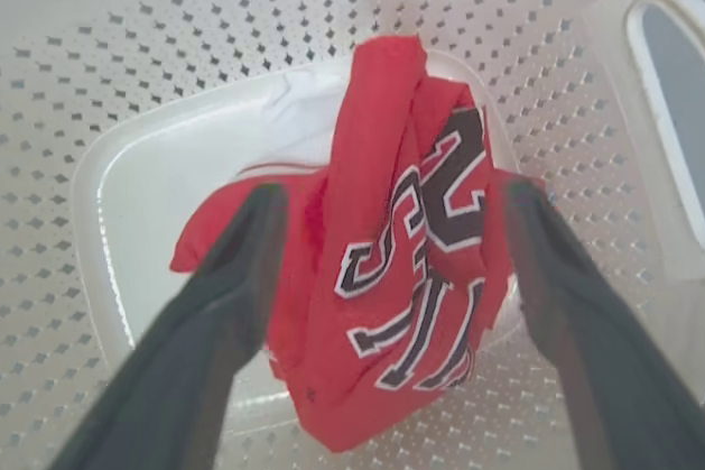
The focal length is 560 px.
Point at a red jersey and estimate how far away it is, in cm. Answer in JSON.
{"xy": [389, 248], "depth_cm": 23.9}
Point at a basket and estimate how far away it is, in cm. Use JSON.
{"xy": [31, 113], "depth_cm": 25.4}
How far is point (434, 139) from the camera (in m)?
0.292
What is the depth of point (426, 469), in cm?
23.1
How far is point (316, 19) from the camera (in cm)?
27.8
